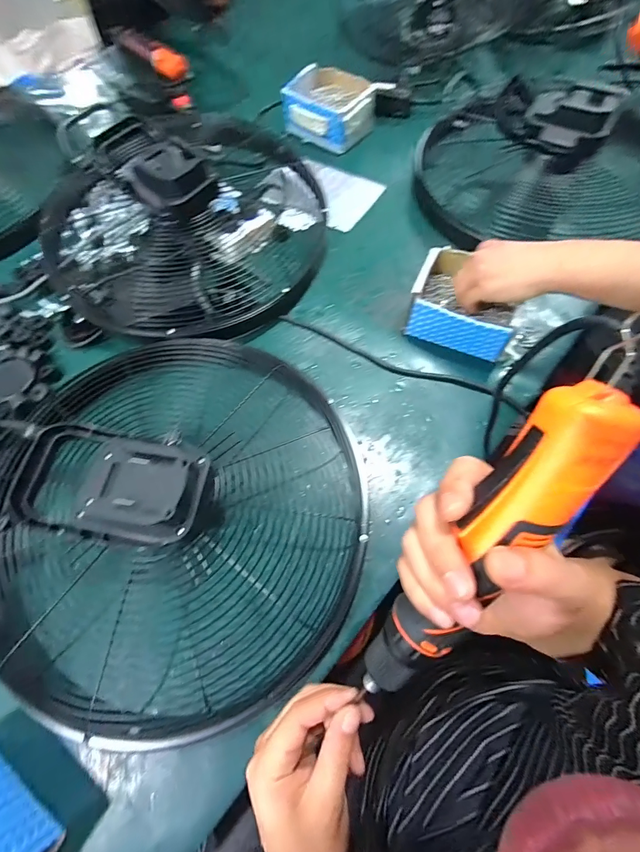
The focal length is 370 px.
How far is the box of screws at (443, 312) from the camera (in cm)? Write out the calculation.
Edge pixels: (412, 287), (512, 318)
Physical size across the line of sight ≈ 14.4 cm
Size in the image = √((512 - 412)² + (318 - 287)²) = 105 px
Distance = focal length · physical size / size in the image = 370 · 14.4 / 105 = 50.7 cm
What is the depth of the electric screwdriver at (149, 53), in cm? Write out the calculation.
Edge pixels: (115, 32), (188, 76)
Physical size across the line of sight ≈ 18.9 cm
Size in the image = √((188 - 115)² + (76 - 32)²) = 85 px
Distance = focal length · physical size / size in the image = 370 · 18.9 / 85 = 82.3 cm
